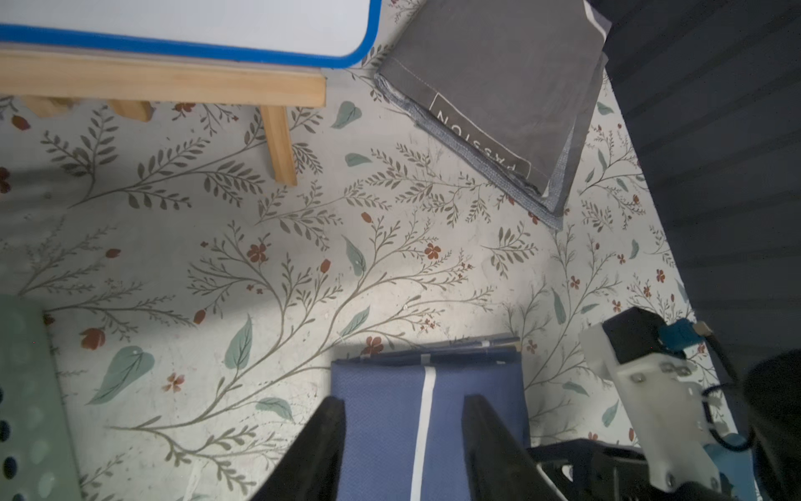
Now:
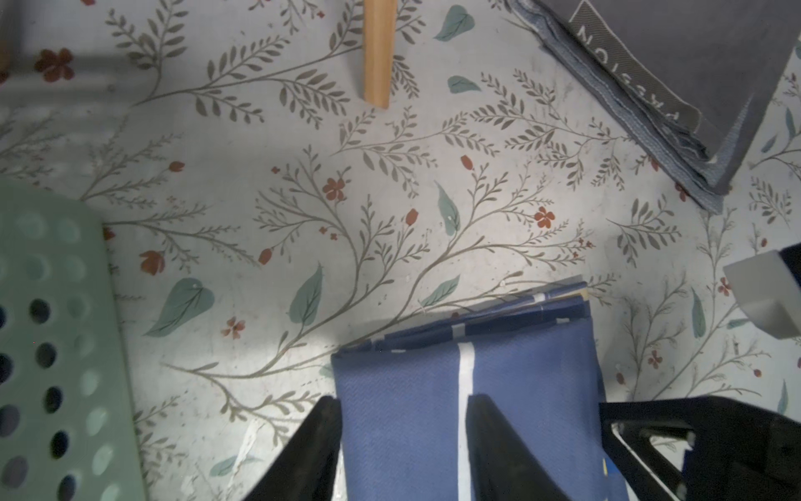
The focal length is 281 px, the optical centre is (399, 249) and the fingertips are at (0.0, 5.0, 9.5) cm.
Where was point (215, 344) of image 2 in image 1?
[157, 400]
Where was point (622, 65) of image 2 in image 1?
[472, 135]
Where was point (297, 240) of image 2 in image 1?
[227, 299]
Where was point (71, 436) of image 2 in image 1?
[26, 498]
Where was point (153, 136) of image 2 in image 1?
[89, 230]
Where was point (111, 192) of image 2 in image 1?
[50, 283]
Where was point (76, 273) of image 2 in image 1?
[22, 358]
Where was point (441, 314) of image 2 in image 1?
[357, 339]
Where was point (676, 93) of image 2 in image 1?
[512, 151]
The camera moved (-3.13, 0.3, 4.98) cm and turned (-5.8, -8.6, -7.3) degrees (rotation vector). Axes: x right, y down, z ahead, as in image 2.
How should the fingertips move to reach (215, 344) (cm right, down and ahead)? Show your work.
Match in image 1: (157, 400)
Lens distortion: small, but non-square pixels can throw off triangulation
Depth ≈ 14.3 cm
Right of the camera ≈ -9.4 cm
Down from the camera ≈ 4.5 cm
From the fingertips = (right, down, depth) − fingertips = (-9.4, 4.5, 14.3) − (0.0, 5.0, 9.5) = (-9.4, -0.5, 4.8) cm
Between the fingers? no
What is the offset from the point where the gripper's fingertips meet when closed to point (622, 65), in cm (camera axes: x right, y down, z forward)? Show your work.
Match in image 1: (472, 135)
Lens distortion: small
With the camera's turn undone = (472, 135) rotated by (5.8, 8.6, 7.3) degrees = (542, 107)
Parallax in x = 542 − 622 = -80 px
Pixels from centre = 542 − 399 = 143 px
Depth = (focal length × move right − pixels from centre × move ahead) ÷ parallax = (281 × (-3.13) − 143 × 4.98) ÷ (-80) = (-879.53 − 712.14) ÷ (-80) = -1591.67 ÷ (-80) = 19.9 cm
Right of the camera ≈ 15.8 cm
Down from the camera ≈ -12.3 cm
From the fingertips = (right, down, depth) − fingertips = (15.8, -12.3, 19.9) − (0.0, 5.0, 9.5) = (15.8, -17.3, 10.4) cm
Between the fingers? no
